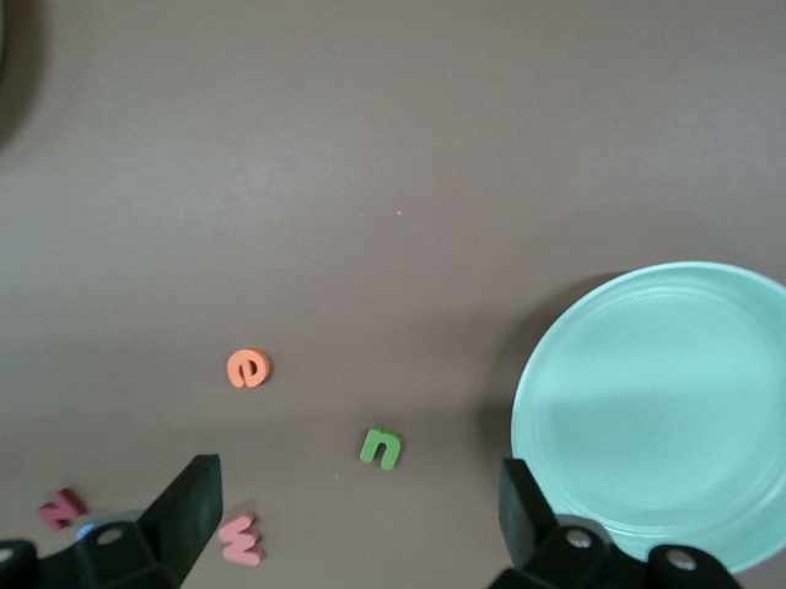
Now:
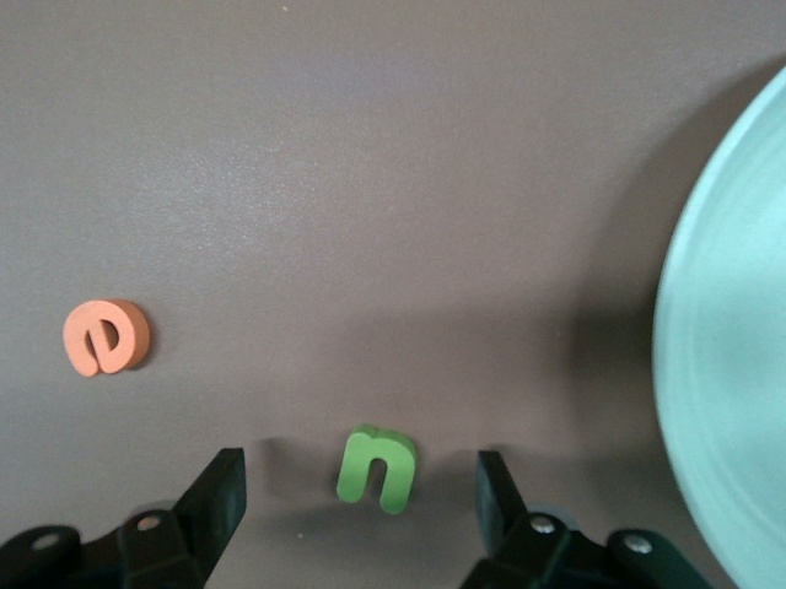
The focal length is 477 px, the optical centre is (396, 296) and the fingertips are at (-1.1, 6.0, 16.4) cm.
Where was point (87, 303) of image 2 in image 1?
[241, 350]
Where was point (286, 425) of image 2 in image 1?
[337, 421]
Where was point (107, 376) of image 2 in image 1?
[248, 388]
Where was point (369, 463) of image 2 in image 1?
[377, 445]
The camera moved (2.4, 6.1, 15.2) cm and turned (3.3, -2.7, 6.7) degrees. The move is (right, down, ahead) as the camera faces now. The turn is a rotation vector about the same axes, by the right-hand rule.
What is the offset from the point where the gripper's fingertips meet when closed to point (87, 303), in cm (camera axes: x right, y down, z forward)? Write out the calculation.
Match in image 1: (241, 350)
Lens distortion: small
Corrected for the turn = (241, 350) rotated by (-3.3, 2.7, -6.7) degrees = (273, 393)
Disparity in x = 273 - 87 = 186 px
Pixels from centre = 273 - 396 = -123 px
Depth = (focal length * move right - pixels from centre * move ahead) / disparity = (477 * 2.4 - (-123) * 15.2) / 186 = (1144.8 - (-1869.6)) / 186 = 3014.4 / 186 = 16.2 cm
Right of the camera = (x - centre x) * depth / focal length = (87 - 396) * 16.2 / 477 = -10.5 cm
Down from the camera = (y - centre y) * depth / focal length = (303 - 296) * 16.2 / 477 = 0.2 cm
Offset = (right, down, depth) - fingertips = (-10.5, 0.2, 16.2) - (-1.1, 6.0, 16.4) = (-9.4, -5.8, -0.2) cm
Would closing now pinch that exact spot? no
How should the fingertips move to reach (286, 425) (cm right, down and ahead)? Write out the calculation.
Match in image 1: (337, 421)
Lens distortion: small
Corrected for the turn = (337, 421) rotated by (-3.3, 2.7, -6.7) degrees = (376, 455)
Disparity in x = 376 - 286 = 90 px
Pixels from centre = 376 - 396 = -20 px
Depth = (focal length * move right - pixels from centre * move ahead) / disparity = (477 * 2.4 - (-20) * 15.2) / 90 = (1144.8 - (-304)) / 90 = 1448.8 / 90 = 16.1 cm
Right of the camera = (x - centre x) * depth / focal length = (286 - 396) * 16.1 / 477 = -3.7 cm
Down from the camera = (y - centre y) * depth / focal length = (425 - 296) * 16.1 / 477 = 4.4 cm
Offset = (right, down, depth) - fingertips = (-3.7, 4.4, 16.1) - (-1.1, 6.0, 16.4) = (-2.6, -1.6, -0.3) cm
Would closing now pinch that exact spot? maybe
